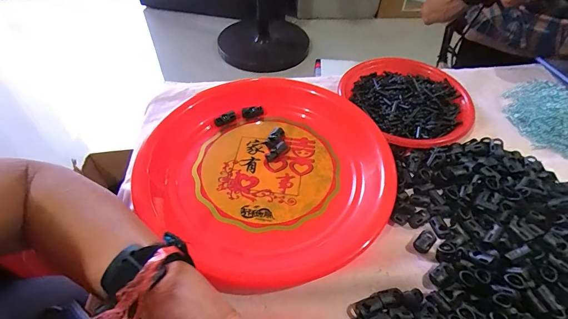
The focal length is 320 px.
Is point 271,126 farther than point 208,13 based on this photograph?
No

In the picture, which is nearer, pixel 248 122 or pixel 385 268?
pixel 385 268

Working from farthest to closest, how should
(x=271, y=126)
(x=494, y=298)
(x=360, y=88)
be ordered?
(x=360, y=88), (x=271, y=126), (x=494, y=298)

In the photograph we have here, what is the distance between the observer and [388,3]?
1.510m

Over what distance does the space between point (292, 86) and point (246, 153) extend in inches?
4.31

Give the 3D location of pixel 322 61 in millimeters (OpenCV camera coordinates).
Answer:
(92, -234, 758)

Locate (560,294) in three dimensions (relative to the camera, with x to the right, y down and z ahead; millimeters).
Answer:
(221, 108, 254)

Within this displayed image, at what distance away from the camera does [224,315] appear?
0.603ft

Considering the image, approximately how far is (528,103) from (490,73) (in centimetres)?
8.4

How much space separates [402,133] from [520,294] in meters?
0.191

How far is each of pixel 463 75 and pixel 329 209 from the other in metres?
0.313

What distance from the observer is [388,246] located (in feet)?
0.967

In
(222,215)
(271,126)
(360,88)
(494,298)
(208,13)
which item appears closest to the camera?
(494,298)

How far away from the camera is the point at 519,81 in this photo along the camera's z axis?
0.463m

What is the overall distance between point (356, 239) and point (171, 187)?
19.4 centimetres

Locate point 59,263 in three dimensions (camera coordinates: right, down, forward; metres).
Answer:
(-0.167, 0.078, 0.237)

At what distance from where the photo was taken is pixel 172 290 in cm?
19.6

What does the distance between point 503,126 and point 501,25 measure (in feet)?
1.404

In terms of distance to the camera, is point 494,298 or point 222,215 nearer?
point 494,298

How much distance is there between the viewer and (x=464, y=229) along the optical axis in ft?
0.963

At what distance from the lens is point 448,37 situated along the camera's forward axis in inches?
33.26

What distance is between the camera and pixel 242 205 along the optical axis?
0.317m

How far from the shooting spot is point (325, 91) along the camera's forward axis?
0.403 m
